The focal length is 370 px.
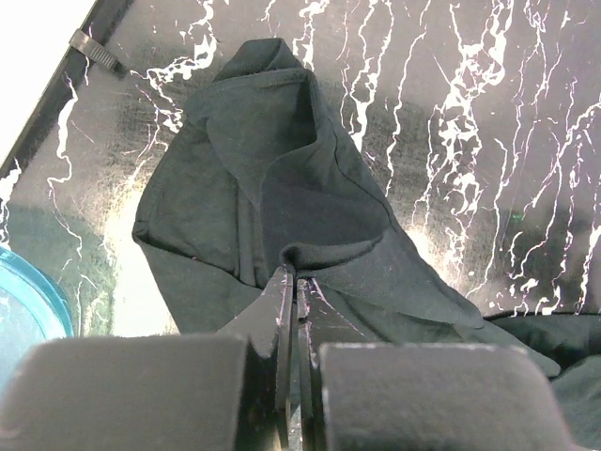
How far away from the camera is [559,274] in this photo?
1.404 ft

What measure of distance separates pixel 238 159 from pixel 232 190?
1.50 inches

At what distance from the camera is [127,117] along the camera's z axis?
12.03 inches

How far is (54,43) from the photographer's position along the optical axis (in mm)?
263

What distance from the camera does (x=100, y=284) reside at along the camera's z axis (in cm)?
32.1

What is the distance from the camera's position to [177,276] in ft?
1.053

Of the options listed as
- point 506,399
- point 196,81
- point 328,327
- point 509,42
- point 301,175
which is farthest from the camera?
point 509,42

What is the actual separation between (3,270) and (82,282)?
0.093 meters

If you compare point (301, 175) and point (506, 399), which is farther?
point (301, 175)

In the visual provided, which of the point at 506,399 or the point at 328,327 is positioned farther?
the point at 328,327

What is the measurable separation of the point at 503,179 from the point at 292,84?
254 mm

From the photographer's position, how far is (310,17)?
0.325m

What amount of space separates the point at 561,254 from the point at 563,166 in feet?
0.332

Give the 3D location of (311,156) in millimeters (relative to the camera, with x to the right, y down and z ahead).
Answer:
(7, -56, 285)

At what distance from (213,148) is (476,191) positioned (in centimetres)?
27.3

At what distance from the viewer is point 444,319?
346mm

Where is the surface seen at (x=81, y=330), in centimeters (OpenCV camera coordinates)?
(-19.7, 9.0, 32.3)

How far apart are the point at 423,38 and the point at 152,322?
0.371 metres

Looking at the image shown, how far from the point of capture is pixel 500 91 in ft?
1.234

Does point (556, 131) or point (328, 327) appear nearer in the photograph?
point (328, 327)

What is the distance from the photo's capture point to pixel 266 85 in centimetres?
29.0

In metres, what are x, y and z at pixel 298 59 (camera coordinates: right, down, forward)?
(-0.003, -0.152, 0.328)

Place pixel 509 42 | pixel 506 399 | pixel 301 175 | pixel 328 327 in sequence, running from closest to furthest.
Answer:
1. pixel 506 399
2. pixel 328 327
3. pixel 301 175
4. pixel 509 42
